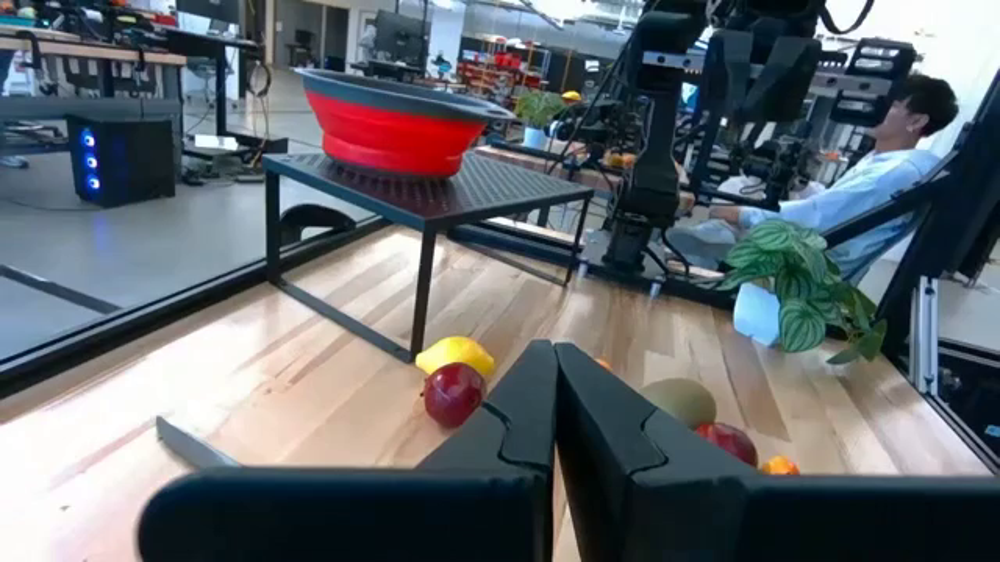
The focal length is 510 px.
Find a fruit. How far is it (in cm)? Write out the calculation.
Position in the image: (453, 384)
Endpoints: (430, 415), (475, 370)
Size in pixels = √((475 - 430)² + (415 - 370)²) = 64 px
True size ≈ 4.7 cm
Distance from the camera = focal length × true size / size in pixels = 510 × 4.7 / 64 = 37.5 cm
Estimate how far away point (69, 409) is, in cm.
32.9
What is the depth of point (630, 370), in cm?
52.1
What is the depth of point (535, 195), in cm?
55.2
